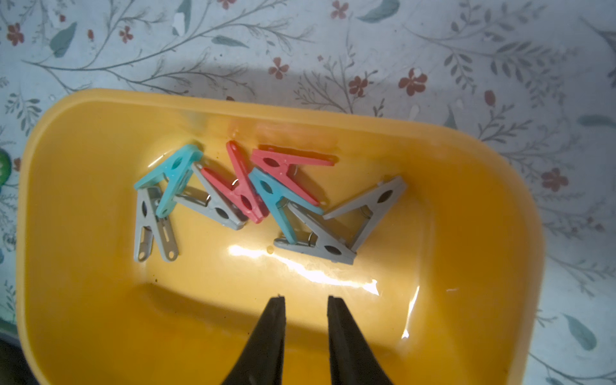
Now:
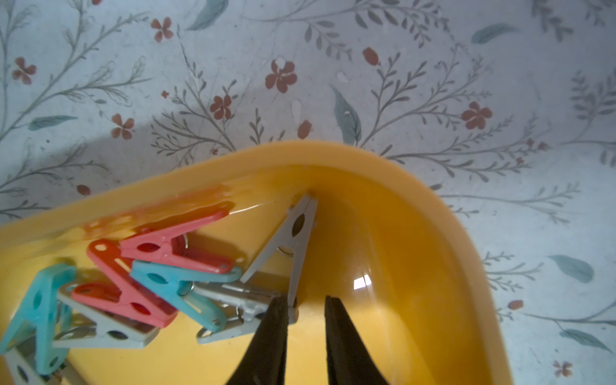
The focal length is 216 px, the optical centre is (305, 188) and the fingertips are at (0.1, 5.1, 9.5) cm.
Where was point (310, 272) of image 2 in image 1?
[372, 237]
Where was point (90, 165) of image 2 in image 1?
[243, 86]
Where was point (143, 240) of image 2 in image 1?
[269, 155]
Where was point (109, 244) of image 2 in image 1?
[237, 148]
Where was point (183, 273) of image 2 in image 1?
[287, 192]
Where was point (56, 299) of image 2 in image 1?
[189, 168]
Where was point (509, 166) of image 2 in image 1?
[563, 230]
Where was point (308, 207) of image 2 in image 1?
[398, 187]
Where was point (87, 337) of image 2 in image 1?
[200, 205]
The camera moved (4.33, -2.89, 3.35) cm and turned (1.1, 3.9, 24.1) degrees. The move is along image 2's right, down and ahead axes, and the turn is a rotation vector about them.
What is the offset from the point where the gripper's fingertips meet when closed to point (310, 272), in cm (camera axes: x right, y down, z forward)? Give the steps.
Same point in image 1: (372, 237)
Lens distortion: small
Corrected for the turn = (372, 237) rotated by (-1.1, -3.9, -24.1) degrees = (371, 212)
Parallax in x = 371 − 310 = 61 px
Pixels from centre = 371 − 305 = 66 px
Depth = (focal length × move right − pixels from centre × move ahead) ÷ parallax = (216 × 4.33 − 66 × 3.35) ÷ 61 = (935.28 − 221.1) ÷ 61 = 714.18 ÷ 61 = 11.7 cm
Right of the camera ≈ 0.3 cm
Down from the camera ≈ 4.3 cm
Offset = (right, down, depth) − fingertips = (0.3, 4.3, 11.7) − (0.1, 5.1, 9.5) = (0.2, -0.8, 2.2) cm
Would closing now pinch that exact spot? no
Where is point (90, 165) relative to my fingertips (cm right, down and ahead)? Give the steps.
Same point in image 1: (243, 86)
Lens distortion: small
Corrected for the turn = (243, 86) rotated by (-1.1, -3.9, -24.1) degrees = (191, 126)
Parallax in x = 191 − 90 = 101 px
Pixels from centre = 191 − 305 = -114 px
Depth = (focal length × move right − pixels from centre × move ahead) ÷ parallax = (216 × 4.33 − (-114) × 3.35) ÷ 101 = (935.28 − (-381.9)) ÷ 101 = 1317.18 ÷ 101 = 13.0 cm
Right of the camera = (x − centre x) × depth ÷ focal length = (90 − 305) × 13.0 ÷ 216 = -12.9 cm
Down from the camera = (y − centre y) × depth ÷ focal length = (165 − 188) × 13.0 ÷ 216 = -1.4 cm
Offset = (right, down, depth) − fingertips = (-12.9, -1.4, 13.0) − (0.1, 5.1, 9.5) = (-13.0, -6.5, 3.5) cm
Would closing now pinch that exact spot? no
